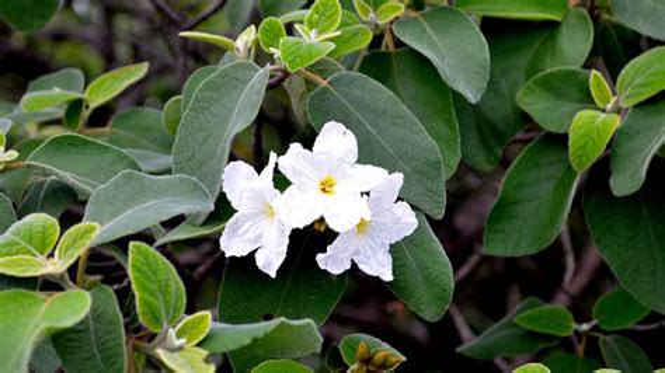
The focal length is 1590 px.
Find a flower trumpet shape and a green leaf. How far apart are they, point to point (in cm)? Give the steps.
Flower trumpet shape: at (254, 216), depth ≈ 61.3 cm
Green leaf: at (218, 121), depth ≈ 64.3 cm
Difference in the image plane ≈ 4.1 cm
Depth difference = 64.3 − 61.3 = 3.0 cm
Straight-line distance = √(difference in the image plane² + depth difference²) = √(4.1² + 3.0²) = 5.1 cm
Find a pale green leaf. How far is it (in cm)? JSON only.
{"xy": [385, 135], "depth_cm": 64.8}
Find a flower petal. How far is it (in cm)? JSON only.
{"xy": [237, 181], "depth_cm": 61.3}
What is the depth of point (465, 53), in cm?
69.4
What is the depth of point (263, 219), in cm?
61.4
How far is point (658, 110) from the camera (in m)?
0.69
